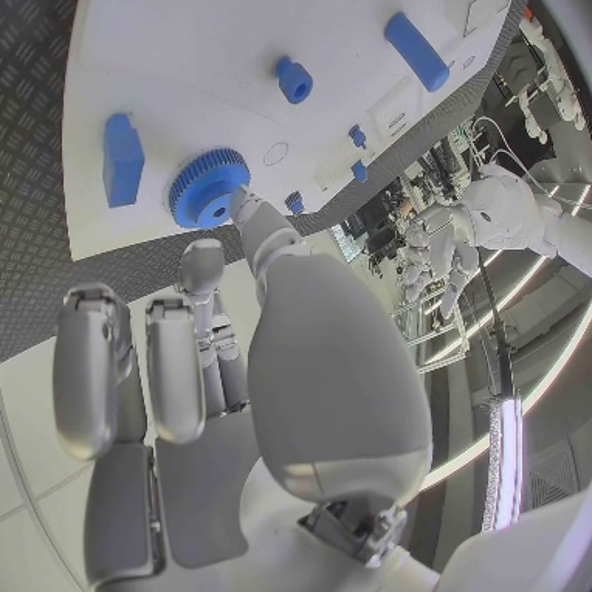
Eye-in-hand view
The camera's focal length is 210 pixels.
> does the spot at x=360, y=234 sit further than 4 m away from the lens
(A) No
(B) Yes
A
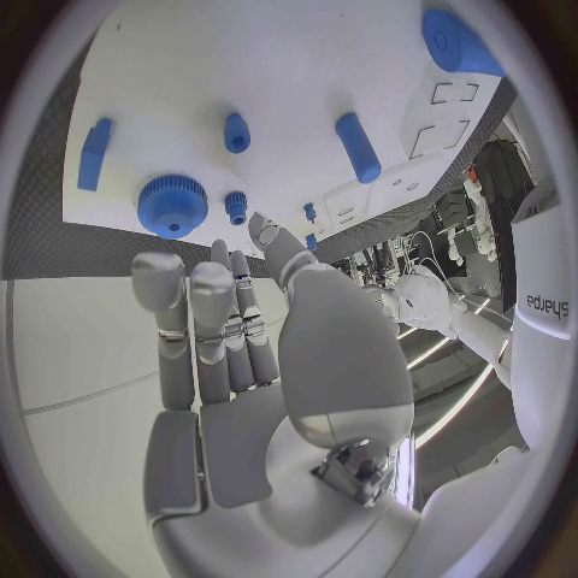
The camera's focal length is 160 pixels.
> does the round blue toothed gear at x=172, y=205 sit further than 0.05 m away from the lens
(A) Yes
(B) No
A
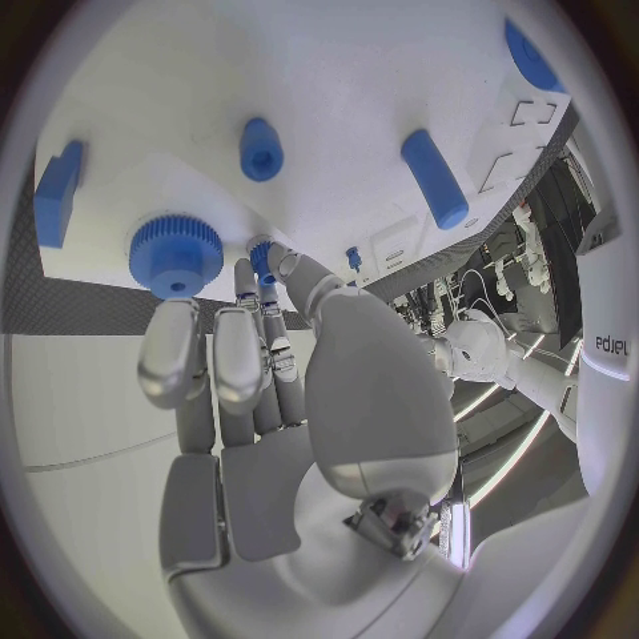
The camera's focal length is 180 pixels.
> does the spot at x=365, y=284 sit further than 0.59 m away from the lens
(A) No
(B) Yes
A
